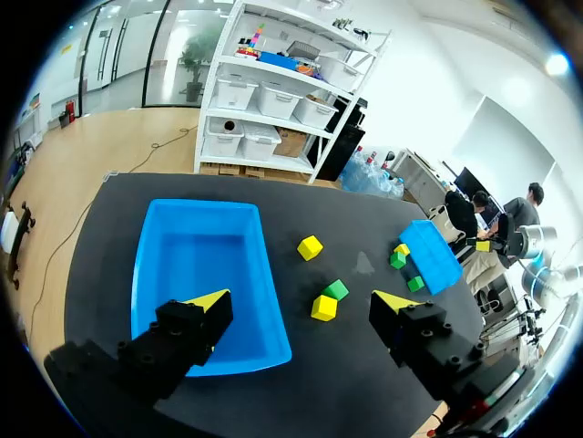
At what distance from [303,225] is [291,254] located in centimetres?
8.5

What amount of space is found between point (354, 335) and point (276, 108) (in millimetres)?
1445

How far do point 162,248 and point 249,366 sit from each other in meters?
0.221

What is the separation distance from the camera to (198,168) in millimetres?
1362

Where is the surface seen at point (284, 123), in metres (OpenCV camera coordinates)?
(-0.120, -0.758, 1.325)

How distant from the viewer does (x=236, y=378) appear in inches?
6.96

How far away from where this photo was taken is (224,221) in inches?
11.42

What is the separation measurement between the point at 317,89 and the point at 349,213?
66.23 inches

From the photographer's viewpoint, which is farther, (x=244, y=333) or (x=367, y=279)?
(x=367, y=279)

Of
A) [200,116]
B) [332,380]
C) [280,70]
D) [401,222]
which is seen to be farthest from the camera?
[200,116]

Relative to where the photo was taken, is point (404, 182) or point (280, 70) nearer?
point (280, 70)

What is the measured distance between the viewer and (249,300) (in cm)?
25.9

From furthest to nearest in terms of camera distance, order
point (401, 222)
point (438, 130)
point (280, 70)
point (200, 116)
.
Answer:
point (438, 130) > point (200, 116) > point (280, 70) > point (401, 222)

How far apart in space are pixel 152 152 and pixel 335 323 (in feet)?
6.367

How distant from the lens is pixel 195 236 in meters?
0.287

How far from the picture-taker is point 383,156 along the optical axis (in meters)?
2.580

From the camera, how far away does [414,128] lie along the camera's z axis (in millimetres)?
2285

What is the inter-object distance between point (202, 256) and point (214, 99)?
1.383 m

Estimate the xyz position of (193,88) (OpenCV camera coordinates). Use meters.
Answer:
(-1.493, -1.884, 1.874)

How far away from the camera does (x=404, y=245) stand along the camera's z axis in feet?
1.548

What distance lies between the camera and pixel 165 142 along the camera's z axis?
4.790 feet

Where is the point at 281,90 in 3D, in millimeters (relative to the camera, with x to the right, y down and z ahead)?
(-141, -959, 1151)

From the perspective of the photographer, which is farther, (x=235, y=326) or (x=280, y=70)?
(x=280, y=70)
